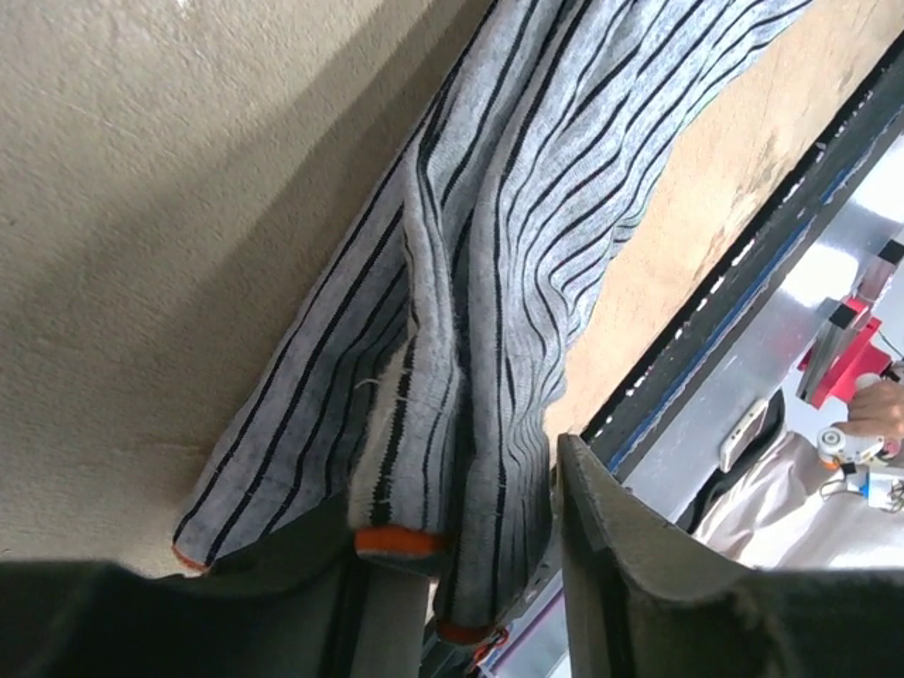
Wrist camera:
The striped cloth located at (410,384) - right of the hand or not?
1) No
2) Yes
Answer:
1
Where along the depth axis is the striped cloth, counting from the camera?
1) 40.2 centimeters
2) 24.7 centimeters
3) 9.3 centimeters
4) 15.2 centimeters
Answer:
3
